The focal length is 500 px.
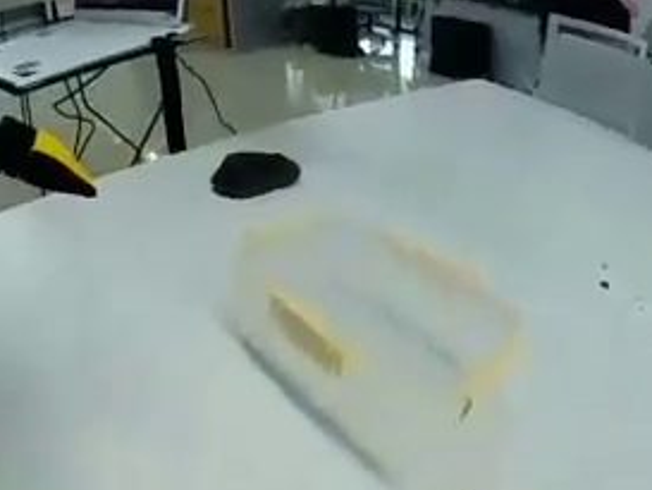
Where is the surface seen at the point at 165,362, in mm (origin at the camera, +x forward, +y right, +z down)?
(325, -107, 81)

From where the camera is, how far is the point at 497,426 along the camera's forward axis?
30.3 centimetres

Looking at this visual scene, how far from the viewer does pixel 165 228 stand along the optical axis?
473mm

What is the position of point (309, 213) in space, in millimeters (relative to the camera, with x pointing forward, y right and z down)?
(511, -17, -31)

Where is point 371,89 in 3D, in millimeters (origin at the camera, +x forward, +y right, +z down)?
(3732, 396, -1160)

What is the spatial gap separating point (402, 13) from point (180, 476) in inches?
206.84

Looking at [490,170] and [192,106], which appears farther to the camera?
[192,106]

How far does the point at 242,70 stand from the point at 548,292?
4.106m

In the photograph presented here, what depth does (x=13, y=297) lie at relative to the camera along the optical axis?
364 mm

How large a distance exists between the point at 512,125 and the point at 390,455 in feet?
2.246

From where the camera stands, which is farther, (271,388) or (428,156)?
(428,156)

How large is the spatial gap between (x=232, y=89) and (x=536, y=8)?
277.5 centimetres

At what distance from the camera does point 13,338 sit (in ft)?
1.067

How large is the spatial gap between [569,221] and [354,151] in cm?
29.1

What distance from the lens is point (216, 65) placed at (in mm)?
4343

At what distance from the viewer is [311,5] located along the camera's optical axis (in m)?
4.828

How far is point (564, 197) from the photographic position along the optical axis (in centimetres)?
59.7

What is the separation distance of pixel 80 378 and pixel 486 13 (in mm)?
4210

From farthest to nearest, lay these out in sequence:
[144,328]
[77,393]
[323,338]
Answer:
[144,328]
[77,393]
[323,338]

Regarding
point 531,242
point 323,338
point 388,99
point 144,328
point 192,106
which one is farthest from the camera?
point 192,106

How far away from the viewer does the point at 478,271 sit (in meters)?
0.446

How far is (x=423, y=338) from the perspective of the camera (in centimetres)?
36.8

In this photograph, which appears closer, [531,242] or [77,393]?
[77,393]
